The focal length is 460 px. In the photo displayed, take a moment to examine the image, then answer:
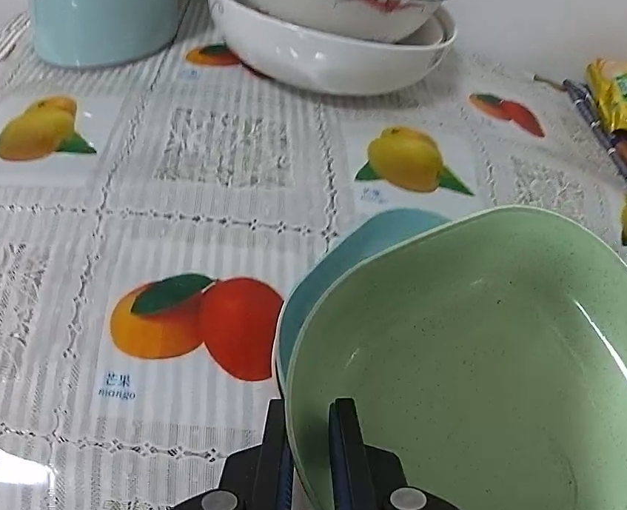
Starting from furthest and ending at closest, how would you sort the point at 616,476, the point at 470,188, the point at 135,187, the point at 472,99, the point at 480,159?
the point at 472,99 → the point at 480,159 → the point at 470,188 → the point at 135,187 → the point at 616,476

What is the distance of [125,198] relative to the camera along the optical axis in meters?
0.233

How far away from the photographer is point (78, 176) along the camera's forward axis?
23.6 centimetres

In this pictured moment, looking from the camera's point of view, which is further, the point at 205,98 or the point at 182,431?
the point at 205,98

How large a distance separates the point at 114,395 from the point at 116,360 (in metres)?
0.016

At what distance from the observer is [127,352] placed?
18.6 centimetres

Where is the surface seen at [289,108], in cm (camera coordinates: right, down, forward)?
(-1.6, -10.3, 30.9)

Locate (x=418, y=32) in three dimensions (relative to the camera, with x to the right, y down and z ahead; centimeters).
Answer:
(8.4, -18.1, 32.9)

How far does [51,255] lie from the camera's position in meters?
0.204

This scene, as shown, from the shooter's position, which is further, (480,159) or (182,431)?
(480,159)

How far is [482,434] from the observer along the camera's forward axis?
5.09 inches

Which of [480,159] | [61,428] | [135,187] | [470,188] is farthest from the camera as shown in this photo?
[480,159]

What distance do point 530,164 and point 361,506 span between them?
1.115ft

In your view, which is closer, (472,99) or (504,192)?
(504,192)

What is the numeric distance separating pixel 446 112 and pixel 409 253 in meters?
0.259

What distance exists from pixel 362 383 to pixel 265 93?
0.245 metres

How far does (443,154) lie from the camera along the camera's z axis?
310mm

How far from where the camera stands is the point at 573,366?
147 millimetres

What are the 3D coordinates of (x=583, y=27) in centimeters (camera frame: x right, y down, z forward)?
(32.5, -28.6, 43.3)

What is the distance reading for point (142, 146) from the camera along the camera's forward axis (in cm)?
25.8

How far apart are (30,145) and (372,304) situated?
23.9 centimetres

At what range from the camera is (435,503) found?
7.0 cm

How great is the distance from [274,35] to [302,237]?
0.429ft
